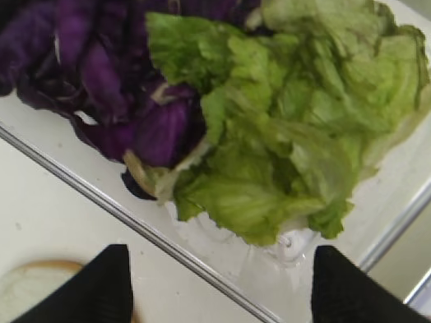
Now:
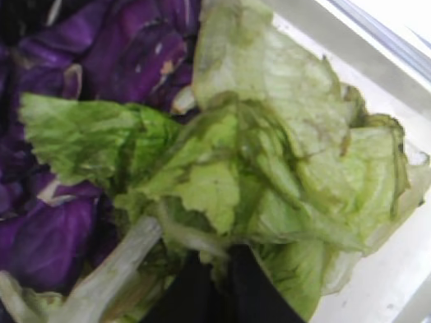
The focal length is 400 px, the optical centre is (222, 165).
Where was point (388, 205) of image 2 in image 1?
[413, 97]
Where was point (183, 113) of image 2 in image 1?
[253, 29]
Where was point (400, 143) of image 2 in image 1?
[421, 46]
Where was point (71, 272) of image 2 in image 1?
[173, 155]
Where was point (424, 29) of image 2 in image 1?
out of view
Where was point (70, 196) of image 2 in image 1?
[173, 96]
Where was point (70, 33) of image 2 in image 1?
out of view
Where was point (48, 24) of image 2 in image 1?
out of view
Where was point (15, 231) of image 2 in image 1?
[129, 129]
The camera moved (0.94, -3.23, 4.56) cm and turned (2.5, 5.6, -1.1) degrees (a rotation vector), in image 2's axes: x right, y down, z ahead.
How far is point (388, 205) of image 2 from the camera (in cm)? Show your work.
Same point in image 1: (413, 97)
Lens distortion: small
With the camera's turn undone = (413, 97) rotated by (-2.5, -5.6, 1.1) degrees = (367, 120)
Shift in y = 120 - 205 = -85 px
Pixels from centre = 120 - 165 = -45 px
Depth = (focal length * move down - pixels from centre * move ahead) / shift = (400 * (-3.23) - (-45) * 4.56) / (-85) = (-1292 - (-205.2)) / (-85) = -1086.8 / (-85) = 12.8 cm
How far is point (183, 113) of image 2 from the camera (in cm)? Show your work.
Same point in image 1: (253, 29)
Lens distortion: small
With the camera's turn undone = (253, 29) rotated by (-2.5, -5.6, 1.1) degrees = (216, 49)
Shift in y = 49 - 113 = -64 px
Pixels from centre = 49 - 165 = -116 px
Depth = (focal length * move down - pixels from centre * move ahead) / shift = (400 * (-3.23) - (-116) * 4.56) / (-64) = (-1292 - (-528.96)) / (-64) = -763.04 / (-64) = 11.9 cm
